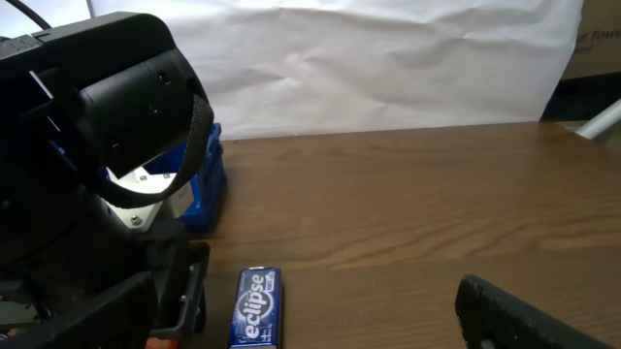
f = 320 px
**Question:** how much the gripper must go left-right, up-down and front-back for touching the blue pack at pixel <257, 311>? Use a full sentence.
**Answer:** Along the gripper's own axes, the blue pack at pixel <257, 311> is offset from the fingertips by 0.043 meters left, 0.143 meters down and 0.100 meters forward.

